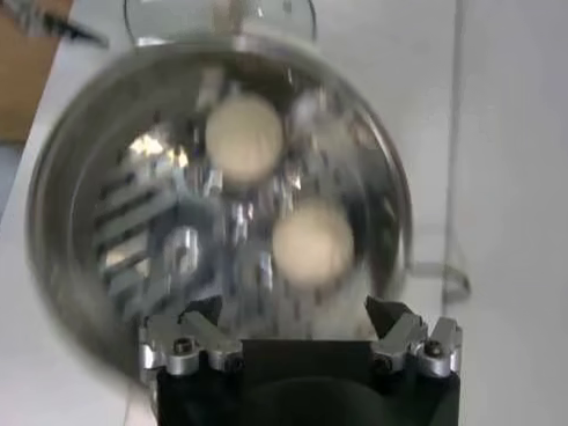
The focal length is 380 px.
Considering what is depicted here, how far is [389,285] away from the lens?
312mm

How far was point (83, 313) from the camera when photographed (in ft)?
0.972

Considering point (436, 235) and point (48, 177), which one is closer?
point (48, 177)

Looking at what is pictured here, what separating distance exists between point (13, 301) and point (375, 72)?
1.954ft

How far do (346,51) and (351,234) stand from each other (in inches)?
15.02

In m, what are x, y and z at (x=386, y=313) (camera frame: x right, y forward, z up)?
(0.052, 0.194, -0.051)

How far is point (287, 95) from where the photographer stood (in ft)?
1.252

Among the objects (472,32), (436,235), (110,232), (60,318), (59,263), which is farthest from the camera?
(472,32)

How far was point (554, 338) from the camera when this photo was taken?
57.4 centimetres

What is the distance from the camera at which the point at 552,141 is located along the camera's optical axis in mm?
645

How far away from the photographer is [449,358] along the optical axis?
147 mm

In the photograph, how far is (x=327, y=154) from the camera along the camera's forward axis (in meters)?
0.396

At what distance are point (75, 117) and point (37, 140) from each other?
10.25 inches

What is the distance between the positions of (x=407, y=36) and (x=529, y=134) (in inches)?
10.26

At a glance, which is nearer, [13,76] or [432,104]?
[432,104]

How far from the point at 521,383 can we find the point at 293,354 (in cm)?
55.1

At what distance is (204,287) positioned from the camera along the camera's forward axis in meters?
0.350

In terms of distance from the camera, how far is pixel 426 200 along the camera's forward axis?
22.96 inches

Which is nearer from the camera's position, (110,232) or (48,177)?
(48,177)

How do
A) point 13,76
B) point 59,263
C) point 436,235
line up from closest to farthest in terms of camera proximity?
1. point 59,263
2. point 436,235
3. point 13,76

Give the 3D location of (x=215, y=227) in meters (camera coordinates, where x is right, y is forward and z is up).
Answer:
(-0.065, 0.360, -0.014)

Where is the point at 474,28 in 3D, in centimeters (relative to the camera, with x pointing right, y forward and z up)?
(32.9, 65.6, 31.8)

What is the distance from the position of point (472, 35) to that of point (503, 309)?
17.99 inches
